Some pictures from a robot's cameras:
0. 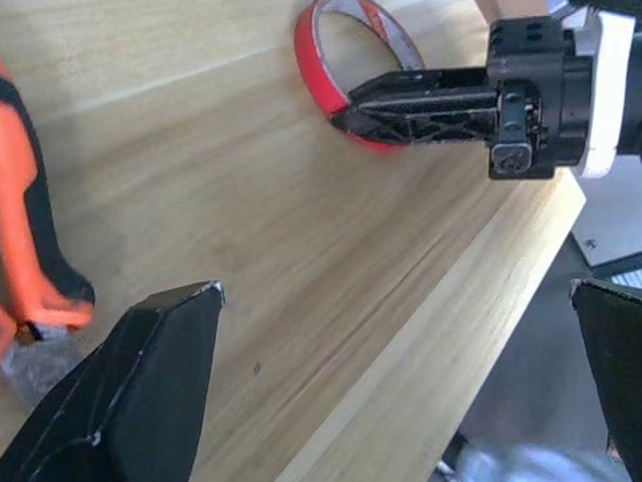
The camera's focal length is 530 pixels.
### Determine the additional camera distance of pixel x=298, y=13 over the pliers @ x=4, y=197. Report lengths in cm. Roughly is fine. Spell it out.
Thirteen centimetres.

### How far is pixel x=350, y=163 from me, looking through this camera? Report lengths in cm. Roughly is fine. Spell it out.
Twenty-six centimetres.

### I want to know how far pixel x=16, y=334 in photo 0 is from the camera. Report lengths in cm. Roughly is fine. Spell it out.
Thirteen centimetres.

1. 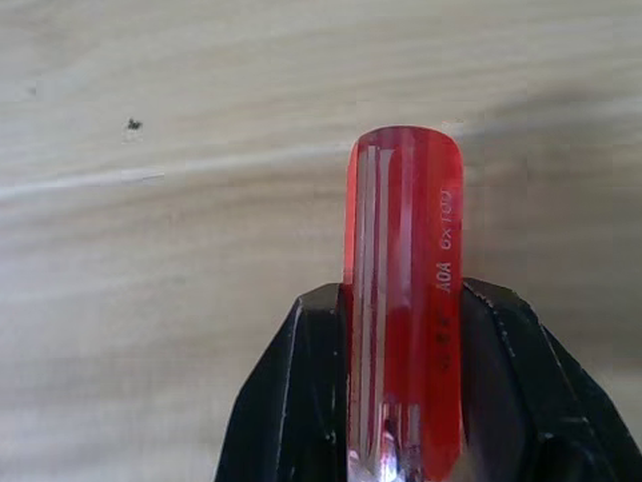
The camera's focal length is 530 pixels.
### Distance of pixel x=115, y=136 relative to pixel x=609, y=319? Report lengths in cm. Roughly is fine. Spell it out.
Fourteen centimetres.

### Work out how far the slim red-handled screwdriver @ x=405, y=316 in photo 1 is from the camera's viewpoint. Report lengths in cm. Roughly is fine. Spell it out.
Nine centimetres.

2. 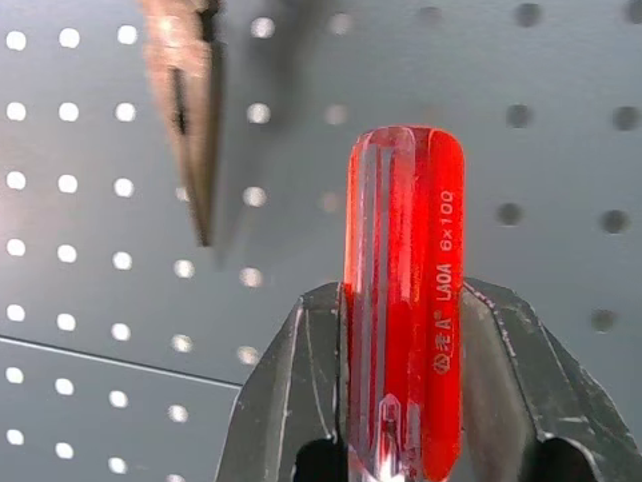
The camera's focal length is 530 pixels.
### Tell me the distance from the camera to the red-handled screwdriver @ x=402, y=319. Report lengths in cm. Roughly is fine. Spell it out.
Nine centimetres.

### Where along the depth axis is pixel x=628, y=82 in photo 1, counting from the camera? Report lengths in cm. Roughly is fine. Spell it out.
Twelve centimetres.

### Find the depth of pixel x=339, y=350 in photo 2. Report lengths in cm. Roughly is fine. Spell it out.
Eight centimetres.

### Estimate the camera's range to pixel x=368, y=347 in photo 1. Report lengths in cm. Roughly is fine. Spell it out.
Nine centimetres.

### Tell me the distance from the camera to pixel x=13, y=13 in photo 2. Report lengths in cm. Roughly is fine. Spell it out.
Seventeen centimetres.

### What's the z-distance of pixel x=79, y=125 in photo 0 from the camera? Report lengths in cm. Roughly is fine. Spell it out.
Eighteen centimetres.

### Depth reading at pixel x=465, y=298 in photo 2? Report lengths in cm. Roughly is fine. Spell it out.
Nine centimetres.

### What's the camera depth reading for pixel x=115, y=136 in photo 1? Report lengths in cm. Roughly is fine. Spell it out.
Sixteen centimetres.

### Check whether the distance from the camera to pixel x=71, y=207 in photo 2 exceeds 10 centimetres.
Yes.

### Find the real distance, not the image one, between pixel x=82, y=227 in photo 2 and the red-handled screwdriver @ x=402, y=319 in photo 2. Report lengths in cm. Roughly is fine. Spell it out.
Thirteen centimetres.

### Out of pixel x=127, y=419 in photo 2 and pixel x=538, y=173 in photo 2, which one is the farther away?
Pixel x=127, y=419 in photo 2.

